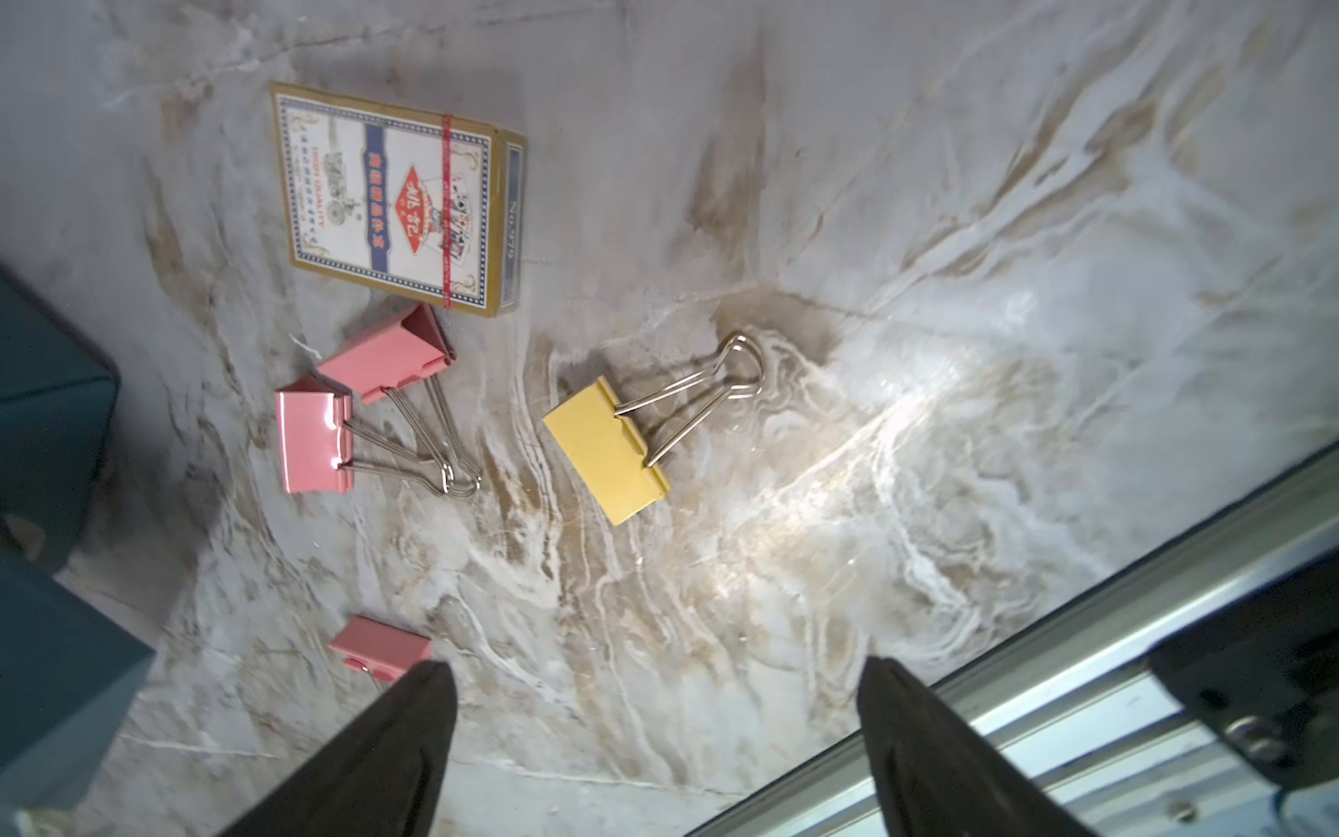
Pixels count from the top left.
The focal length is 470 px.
Q: Suppose the picture is rotated 270 degrees counterclockwise. Is the printed card box seen at (402, 184) then in the bottom or top half?
A: top
Q: After spinning the image half a turn, is the printed card box seen at (402, 184) on the right-hand side?
A: yes
Q: A tray lid slides in from the camera's right side. Which is hidden last: the pale yellow binder clip seen at (593, 428) or the pink binder clip seen at (379, 649)?
A: the pink binder clip
Q: If the pink binder clip seen at (379, 649) were stacked directly on top of the pale yellow binder clip seen at (593, 428), which way would the pink binder clip seen at (379, 649) have to shift sideways in the image: right or left?
A: right
Q: Which of the pink binder clip seen at (379, 649) or the pale yellow binder clip seen at (593, 428) sits with a smaller gap to the image's upper border?
A: the pale yellow binder clip
